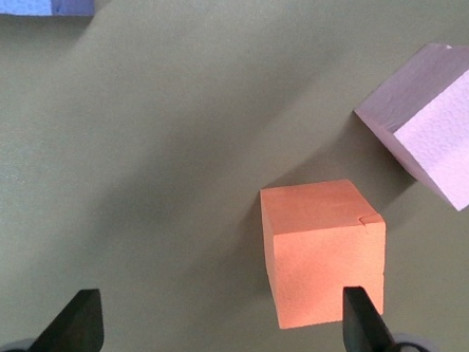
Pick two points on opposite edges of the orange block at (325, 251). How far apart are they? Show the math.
Actual size ≈ 8.0 cm
Endpoints: (318, 183), (334, 320)
Size in the image = √((334 - 318)² + (320 - 183)²) = 138 px
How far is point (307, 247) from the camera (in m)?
0.209
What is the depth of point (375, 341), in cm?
11.4
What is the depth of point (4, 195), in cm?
24.9
